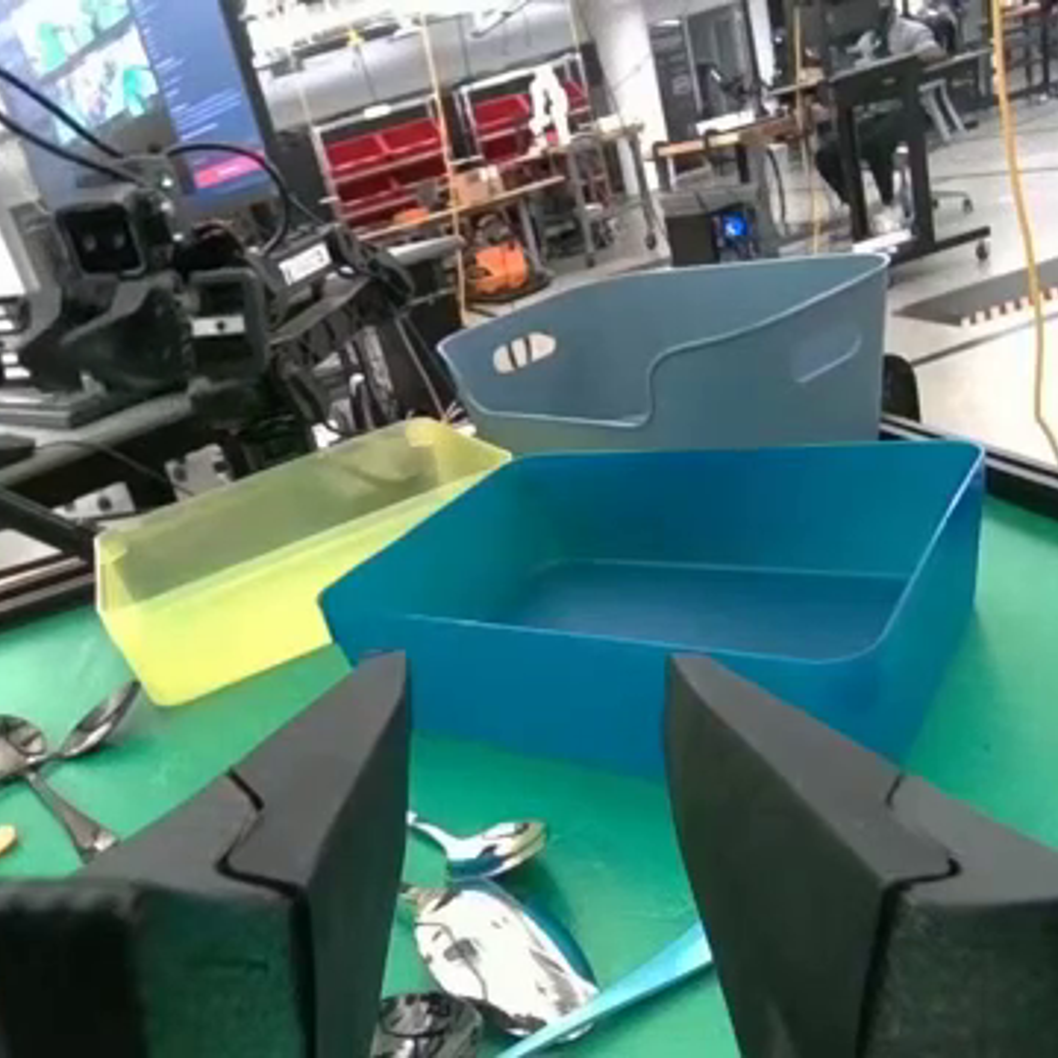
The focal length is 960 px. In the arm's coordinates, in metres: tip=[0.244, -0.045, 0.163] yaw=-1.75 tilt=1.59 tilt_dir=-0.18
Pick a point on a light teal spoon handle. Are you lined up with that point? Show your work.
Light teal spoon handle: pixel (680, 959)
Spot straight below the gripper: below the picture
Gap right in the picture ≈ 0.018 m
Gap up in the picture ≈ 0.133 m
Picture right, in the arm's axes = (cos(yaw), sin(yaw)) = (cos(-1.75), sin(-1.75)) = (-0.178, -0.984)
Picture up, in the arm's axes = (-sin(yaw), cos(yaw)) = (0.984, -0.178)
Move = gap right * picture right + gap up * picture up = 0.018 * (-0.178, -0.984) + 0.133 * (0.984, -0.178) = (0.128, -0.041) m
Goal = tip + move = (0.244, -0.045) + (0.128, -0.041) = (0.372, -0.086) m
Distance to move = sqrt(0.128^2 + (-0.041)^2) = 0.134 m
Lined up (within 0.02 m)? 0.134 >= 0.02, so no
